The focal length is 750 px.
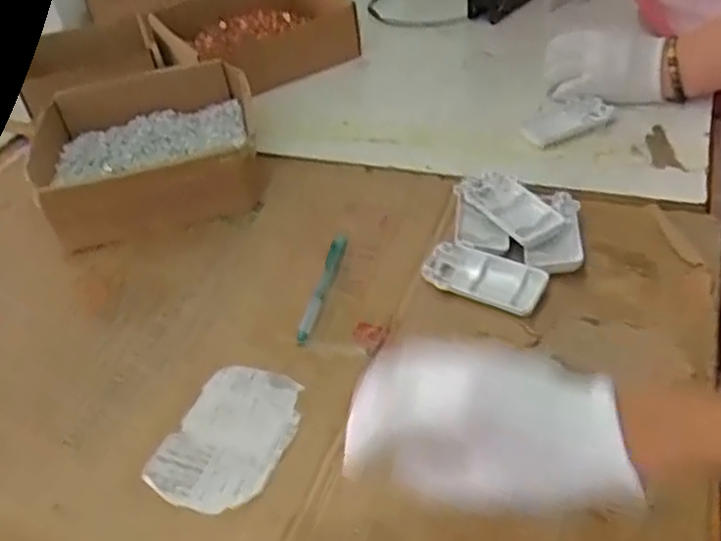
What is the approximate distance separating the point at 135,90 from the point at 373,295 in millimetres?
382

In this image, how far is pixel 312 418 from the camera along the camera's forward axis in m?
0.513

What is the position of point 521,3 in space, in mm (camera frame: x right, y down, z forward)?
(200, -331, 926)

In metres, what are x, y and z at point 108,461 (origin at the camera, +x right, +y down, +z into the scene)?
(-0.172, 0.130, 0.508)

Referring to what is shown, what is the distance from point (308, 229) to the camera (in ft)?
2.203

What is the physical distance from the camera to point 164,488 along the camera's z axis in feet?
1.604

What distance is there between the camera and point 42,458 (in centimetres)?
51.3

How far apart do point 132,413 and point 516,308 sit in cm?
29.6

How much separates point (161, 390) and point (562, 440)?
310 millimetres

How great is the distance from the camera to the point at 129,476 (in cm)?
49.8

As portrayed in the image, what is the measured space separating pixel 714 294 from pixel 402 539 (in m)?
0.312

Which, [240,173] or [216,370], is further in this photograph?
[240,173]

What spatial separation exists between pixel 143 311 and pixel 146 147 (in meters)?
0.229

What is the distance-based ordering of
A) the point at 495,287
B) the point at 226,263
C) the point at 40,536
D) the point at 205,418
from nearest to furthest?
the point at 40,536 < the point at 205,418 < the point at 495,287 < the point at 226,263

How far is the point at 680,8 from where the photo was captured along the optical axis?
792 mm

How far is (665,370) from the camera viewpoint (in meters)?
0.520

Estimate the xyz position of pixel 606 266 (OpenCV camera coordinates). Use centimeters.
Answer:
(19.7, -0.4, 59.6)

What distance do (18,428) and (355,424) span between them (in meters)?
0.276

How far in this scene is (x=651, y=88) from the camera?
2.422 ft

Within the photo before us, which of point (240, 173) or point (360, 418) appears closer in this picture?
point (360, 418)

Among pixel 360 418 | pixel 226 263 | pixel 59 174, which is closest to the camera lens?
pixel 360 418

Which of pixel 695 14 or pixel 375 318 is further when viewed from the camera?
pixel 695 14

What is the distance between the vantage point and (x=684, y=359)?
52.7 cm
